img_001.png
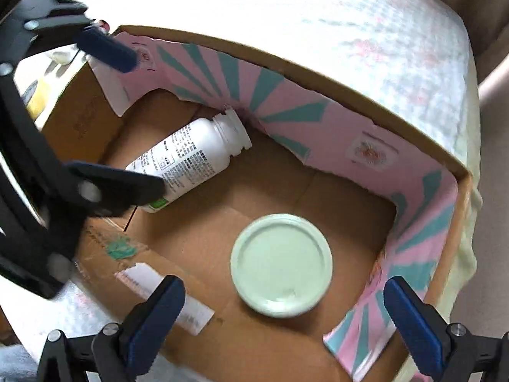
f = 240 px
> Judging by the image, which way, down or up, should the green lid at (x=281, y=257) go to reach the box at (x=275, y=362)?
down
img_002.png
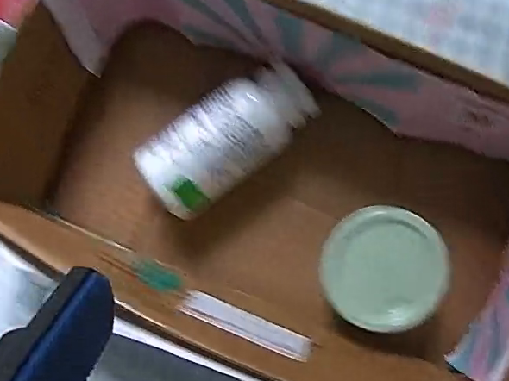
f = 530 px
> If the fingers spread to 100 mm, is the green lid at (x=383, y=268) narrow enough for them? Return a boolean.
true
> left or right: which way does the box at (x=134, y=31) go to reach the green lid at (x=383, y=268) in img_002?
right
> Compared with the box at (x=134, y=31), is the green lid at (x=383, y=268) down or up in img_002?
down
